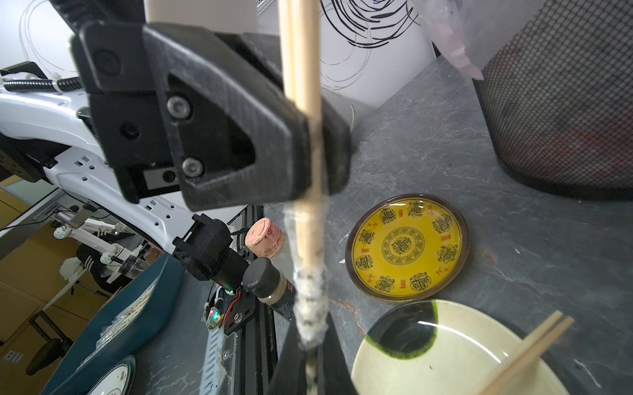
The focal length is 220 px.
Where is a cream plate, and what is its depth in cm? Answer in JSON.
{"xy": [434, 346], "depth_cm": 19.9}
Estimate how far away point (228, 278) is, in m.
0.413
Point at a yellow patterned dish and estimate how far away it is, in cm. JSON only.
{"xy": [407, 242], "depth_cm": 28.5}
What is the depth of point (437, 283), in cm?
22.4
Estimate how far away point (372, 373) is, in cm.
21.0
